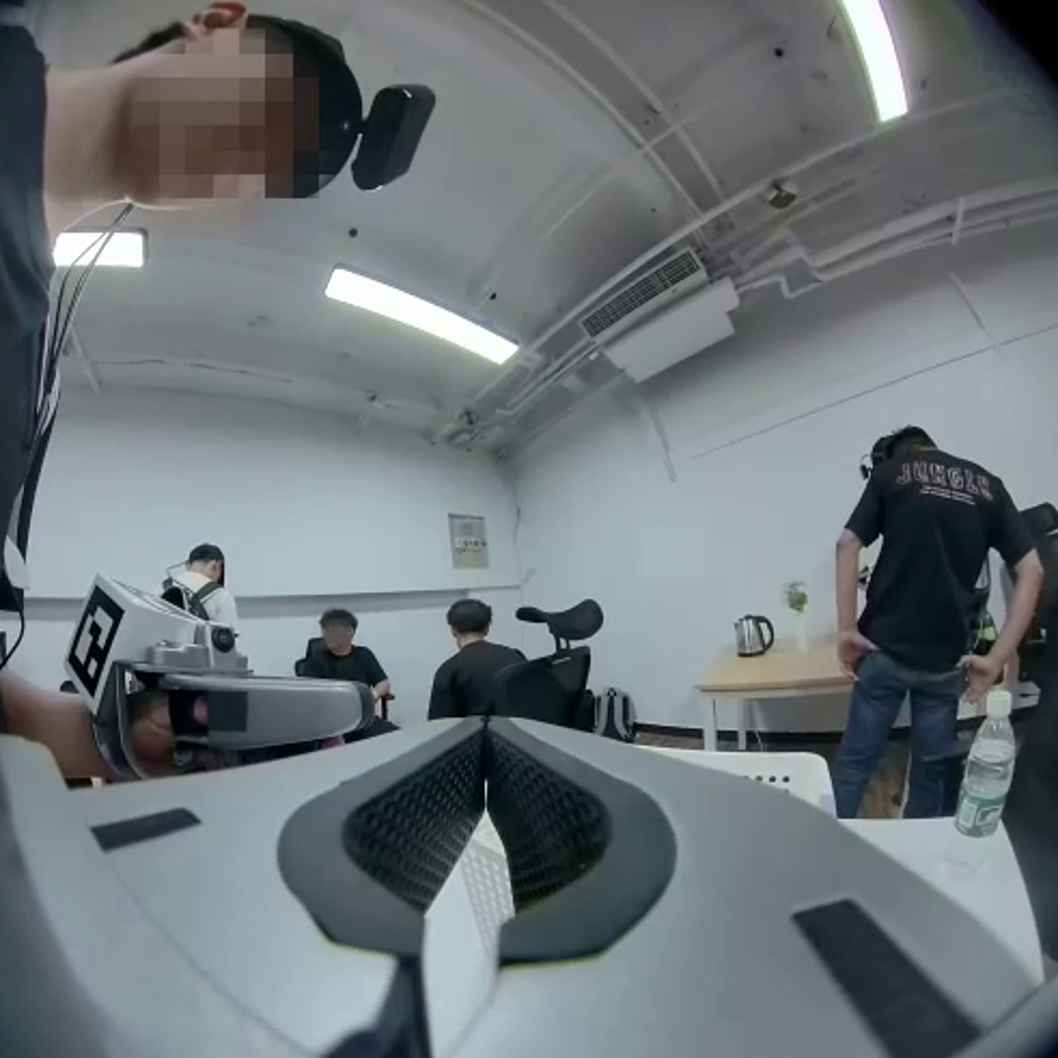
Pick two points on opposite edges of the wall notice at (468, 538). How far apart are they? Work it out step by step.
Physical size ≈ 57.9 cm
Edges: (468, 516), (468, 569)
Size in pixels = 569 − 516 = 53 px
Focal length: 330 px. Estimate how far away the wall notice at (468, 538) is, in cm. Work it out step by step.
Distance = focal length × physical size / size in pixels = 330 × 57.9 / 53 = 360.5 cm
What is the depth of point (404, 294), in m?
1.45
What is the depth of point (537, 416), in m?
3.43
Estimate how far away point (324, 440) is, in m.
2.62
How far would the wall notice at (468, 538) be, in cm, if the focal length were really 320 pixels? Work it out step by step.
Distance = focal length × physical size / size in pixels = 320 × 57.9 / 53 = 349.6 cm
